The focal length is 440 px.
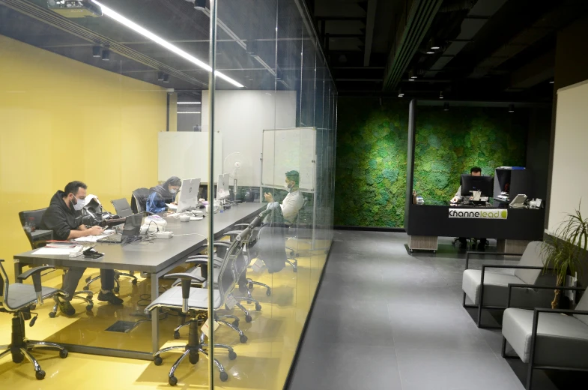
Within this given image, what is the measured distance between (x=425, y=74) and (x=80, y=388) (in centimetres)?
884

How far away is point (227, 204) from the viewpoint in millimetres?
1961

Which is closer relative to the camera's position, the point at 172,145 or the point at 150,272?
the point at 172,145

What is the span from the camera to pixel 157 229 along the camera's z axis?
404cm

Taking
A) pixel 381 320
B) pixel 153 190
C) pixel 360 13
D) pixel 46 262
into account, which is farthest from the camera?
pixel 360 13

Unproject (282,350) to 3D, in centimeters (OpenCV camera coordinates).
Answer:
(-8, 108, 308)

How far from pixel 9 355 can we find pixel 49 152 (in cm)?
96

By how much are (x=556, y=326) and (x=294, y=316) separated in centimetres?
209

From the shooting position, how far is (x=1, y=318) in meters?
2.08

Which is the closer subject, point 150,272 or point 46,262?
point 46,262

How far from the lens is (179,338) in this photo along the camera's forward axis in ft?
12.7

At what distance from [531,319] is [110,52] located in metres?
3.65

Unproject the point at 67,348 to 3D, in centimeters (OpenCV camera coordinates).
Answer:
(-135, 91, 263)

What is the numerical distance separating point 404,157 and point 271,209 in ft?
29.2

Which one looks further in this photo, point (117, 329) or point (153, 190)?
point (117, 329)

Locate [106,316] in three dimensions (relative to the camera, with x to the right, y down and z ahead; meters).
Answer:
(-1.57, 1.02, 3.71)

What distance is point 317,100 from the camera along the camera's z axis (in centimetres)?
532

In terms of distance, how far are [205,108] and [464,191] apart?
8.52 meters

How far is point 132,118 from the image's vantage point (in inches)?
85.3

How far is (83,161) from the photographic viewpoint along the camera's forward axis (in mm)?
1854

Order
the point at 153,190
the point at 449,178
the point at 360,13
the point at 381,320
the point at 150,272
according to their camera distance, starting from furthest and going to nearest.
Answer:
the point at 449,178 > the point at 360,13 > the point at 381,320 > the point at 150,272 > the point at 153,190

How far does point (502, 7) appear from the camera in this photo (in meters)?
6.38

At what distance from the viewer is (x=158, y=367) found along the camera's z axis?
337cm
